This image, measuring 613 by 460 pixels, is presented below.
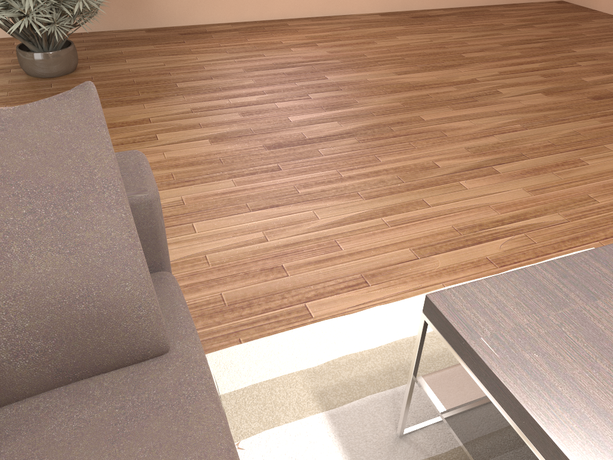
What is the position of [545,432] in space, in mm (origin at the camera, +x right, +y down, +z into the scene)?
(436, 370, 969)

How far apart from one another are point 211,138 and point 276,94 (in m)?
0.86

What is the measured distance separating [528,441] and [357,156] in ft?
7.35

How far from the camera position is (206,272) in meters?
2.19

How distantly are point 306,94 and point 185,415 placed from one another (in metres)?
3.20

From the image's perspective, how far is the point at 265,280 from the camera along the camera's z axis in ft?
7.07

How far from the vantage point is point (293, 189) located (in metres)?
2.76

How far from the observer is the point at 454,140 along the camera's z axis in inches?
130

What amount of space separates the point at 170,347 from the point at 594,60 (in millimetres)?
4998

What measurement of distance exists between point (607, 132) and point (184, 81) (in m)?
2.99

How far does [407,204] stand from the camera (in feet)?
8.75

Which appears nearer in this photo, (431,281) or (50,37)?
(431,281)

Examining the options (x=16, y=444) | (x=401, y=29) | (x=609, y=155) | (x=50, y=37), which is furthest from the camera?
(x=401, y=29)

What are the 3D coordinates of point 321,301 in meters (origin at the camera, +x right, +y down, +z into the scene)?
(0.06, 0.28, 2.06)

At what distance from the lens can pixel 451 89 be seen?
13.3 feet

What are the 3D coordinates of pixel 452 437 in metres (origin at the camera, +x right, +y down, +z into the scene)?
(0.44, 0.62, 1.58)

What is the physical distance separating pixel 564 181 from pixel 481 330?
208 centimetres

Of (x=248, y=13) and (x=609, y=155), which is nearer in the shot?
(x=609, y=155)

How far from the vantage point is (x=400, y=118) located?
140 inches

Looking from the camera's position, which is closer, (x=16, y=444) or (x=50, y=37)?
(x=16, y=444)

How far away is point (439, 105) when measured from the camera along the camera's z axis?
3781 millimetres

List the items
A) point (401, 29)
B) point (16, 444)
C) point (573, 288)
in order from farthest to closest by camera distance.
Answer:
point (401, 29)
point (573, 288)
point (16, 444)

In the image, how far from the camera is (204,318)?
6.44 ft
